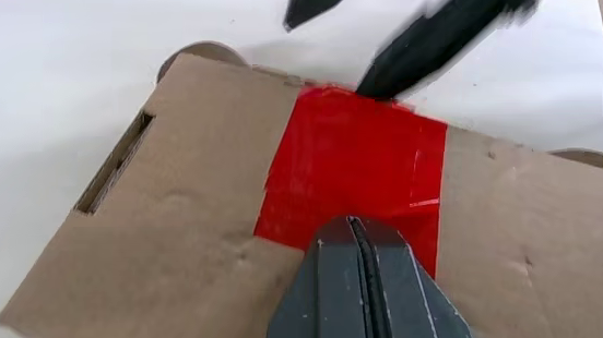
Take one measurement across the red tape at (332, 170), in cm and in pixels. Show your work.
Real size ~ 4.5 cm
Edges: (273, 158), (441, 193)
Apparent size = sqrt((441 - 273)**2 + (193 - 158)**2) = 172 px
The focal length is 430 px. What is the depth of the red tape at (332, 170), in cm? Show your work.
Distance from the camera = focal length * real size / apparent size = 430 * 4.5 / 172 = 11.2 cm
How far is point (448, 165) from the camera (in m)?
0.12
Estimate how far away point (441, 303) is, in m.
0.07
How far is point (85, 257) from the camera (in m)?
0.09
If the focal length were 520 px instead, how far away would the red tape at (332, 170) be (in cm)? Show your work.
Distance from the camera = focal length * real size / apparent size = 520 * 4.5 / 172 = 13.6 cm
